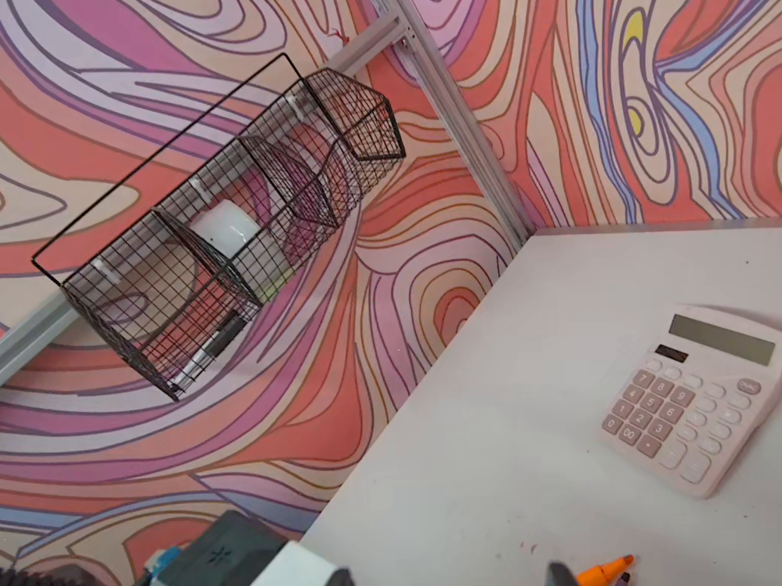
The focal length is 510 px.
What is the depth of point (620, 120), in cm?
64.8
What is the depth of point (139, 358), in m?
0.50
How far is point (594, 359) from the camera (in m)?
0.57
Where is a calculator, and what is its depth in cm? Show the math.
Location: (699, 394)
Edges: (646, 469), (751, 320)
Size in pixels = √((751 - 646)² + (469 - 320)²) = 182 px
Actual size ≈ 15.0 cm
Depth = focal length · actual size / size in pixels = 510 · 15.0 / 182 = 42.0 cm
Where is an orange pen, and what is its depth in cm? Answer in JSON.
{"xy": [598, 577], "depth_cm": 39.1}
